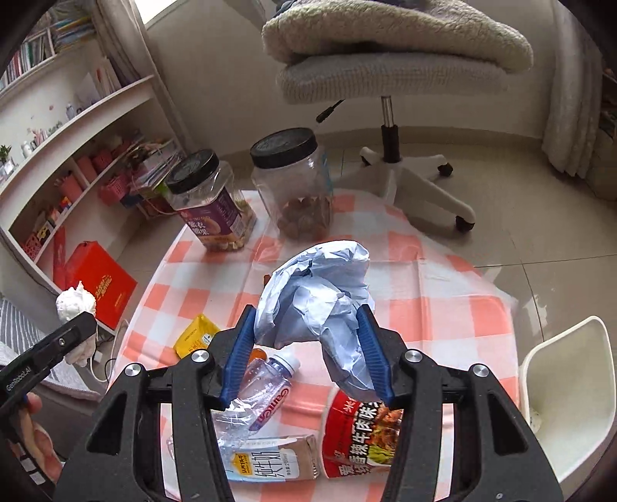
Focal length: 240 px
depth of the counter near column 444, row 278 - 276mm
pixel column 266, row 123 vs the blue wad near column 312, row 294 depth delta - 954mm
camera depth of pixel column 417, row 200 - 751mm
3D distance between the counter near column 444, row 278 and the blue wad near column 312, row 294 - 240mm
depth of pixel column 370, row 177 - 692mm
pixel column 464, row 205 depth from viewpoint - 564mm
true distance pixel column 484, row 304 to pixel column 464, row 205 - 440mm
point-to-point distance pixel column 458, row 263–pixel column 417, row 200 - 501mm
